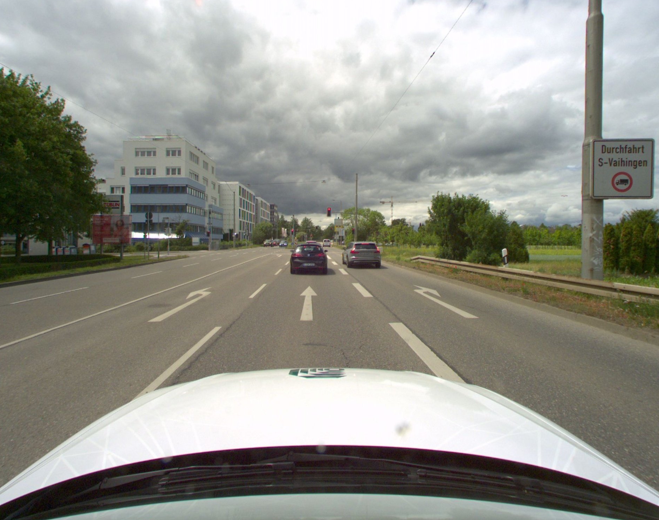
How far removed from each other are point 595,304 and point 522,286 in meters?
2.04

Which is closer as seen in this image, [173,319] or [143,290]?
[173,319]

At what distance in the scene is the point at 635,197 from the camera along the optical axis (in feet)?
25.1

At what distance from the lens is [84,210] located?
2596 cm

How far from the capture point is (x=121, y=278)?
574 inches

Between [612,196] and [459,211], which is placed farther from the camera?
[459,211]

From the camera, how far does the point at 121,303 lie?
27.6 ft

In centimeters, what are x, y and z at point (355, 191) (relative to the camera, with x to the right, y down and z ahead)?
(359, -964, 4767)

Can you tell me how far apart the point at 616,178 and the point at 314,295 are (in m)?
7.36

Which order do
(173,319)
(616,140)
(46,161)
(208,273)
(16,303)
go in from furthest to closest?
(46,161) → (208,273) → (16,303) → (616,140) → (173,319)

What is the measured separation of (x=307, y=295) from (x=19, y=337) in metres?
6.12

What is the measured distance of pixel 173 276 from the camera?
50.0ft

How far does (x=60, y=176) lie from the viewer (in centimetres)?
2019

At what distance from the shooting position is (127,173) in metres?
63.9

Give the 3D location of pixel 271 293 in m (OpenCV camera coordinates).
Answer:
(-1.72, 0.94, 9.93)

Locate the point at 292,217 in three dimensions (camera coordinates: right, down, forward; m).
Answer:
(-7.28, -8.14, 64.23)

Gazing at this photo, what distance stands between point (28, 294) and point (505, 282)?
14538 mm

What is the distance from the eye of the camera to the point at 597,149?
7.42m

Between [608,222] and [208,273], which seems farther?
[608,222]

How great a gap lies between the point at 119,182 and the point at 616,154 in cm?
7496

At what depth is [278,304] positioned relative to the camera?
827 centimetres

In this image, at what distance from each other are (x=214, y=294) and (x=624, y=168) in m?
10.3

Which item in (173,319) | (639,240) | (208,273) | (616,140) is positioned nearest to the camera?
(173,319)
